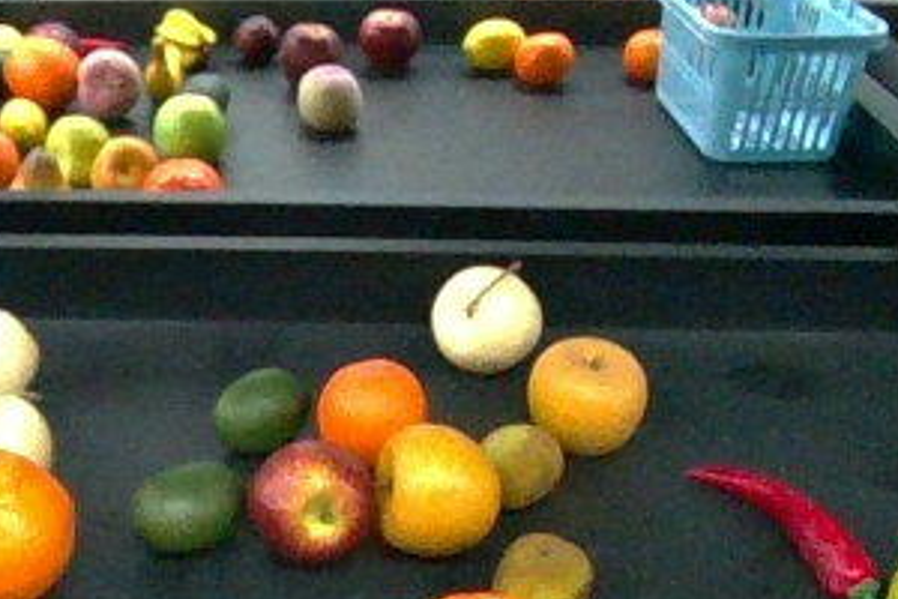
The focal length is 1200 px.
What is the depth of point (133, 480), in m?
0.836
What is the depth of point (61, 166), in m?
1.252
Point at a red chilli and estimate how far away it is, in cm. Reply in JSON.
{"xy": [842, 564], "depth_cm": 71.9}
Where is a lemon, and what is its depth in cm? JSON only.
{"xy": [489, 46], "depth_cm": 159.8}
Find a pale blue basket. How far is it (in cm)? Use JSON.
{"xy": [755, 91], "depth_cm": 128.0}
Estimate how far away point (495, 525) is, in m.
0.790
